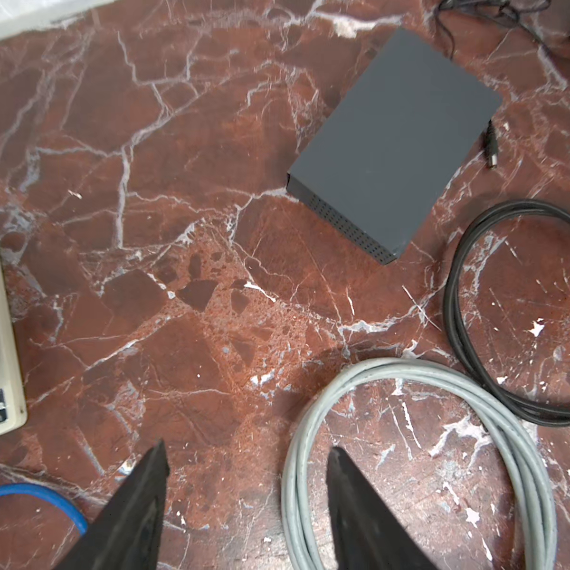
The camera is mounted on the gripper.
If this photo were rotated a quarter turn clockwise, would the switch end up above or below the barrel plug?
Above
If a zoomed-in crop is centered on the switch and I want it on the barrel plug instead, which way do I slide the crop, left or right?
Right
